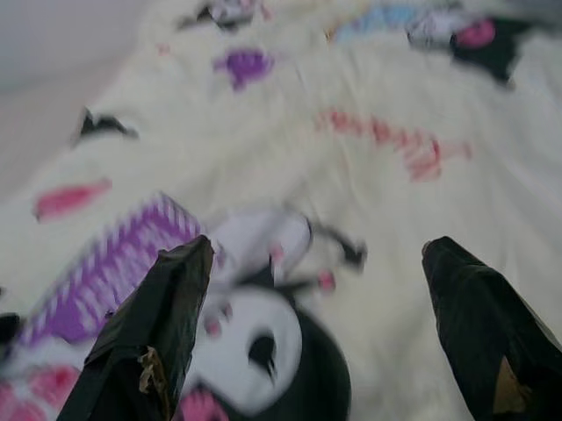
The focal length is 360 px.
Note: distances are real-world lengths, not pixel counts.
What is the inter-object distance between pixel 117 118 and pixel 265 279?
1.137 feet

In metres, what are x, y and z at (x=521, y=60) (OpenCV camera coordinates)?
(0.232, -0.140, 0.339)

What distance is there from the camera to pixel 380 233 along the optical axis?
0.232 meters

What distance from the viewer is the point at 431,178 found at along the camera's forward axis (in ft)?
0.834

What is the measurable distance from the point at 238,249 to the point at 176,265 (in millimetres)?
163

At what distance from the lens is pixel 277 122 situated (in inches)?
14.25

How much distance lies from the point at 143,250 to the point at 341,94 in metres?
0.249

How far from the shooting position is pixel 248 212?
0.266 m

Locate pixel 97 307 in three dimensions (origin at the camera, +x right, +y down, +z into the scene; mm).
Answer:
(-125, 69, 244)

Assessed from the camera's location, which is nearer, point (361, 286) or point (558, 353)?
point (558, 353)

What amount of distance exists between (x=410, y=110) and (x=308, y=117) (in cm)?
9.6

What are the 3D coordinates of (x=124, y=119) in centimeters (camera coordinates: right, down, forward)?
(-19.8, -11.1, 45.2)

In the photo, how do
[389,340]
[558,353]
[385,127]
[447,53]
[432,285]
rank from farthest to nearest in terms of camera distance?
[447,53] → [385,127] → [389,340] → [432,285] → [558,353]

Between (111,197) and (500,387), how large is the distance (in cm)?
32.8

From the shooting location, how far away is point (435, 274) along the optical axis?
0.099m

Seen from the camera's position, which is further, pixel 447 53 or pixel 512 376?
pixel 447 53

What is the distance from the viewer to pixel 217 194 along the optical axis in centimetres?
29.3

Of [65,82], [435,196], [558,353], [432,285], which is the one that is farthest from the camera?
[65,82]

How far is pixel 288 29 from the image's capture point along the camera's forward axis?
0.551m

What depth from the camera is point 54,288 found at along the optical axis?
0.866ft

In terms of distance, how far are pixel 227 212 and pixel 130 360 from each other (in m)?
0.213

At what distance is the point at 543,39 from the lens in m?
0.359

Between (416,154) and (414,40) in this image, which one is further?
(414,40)
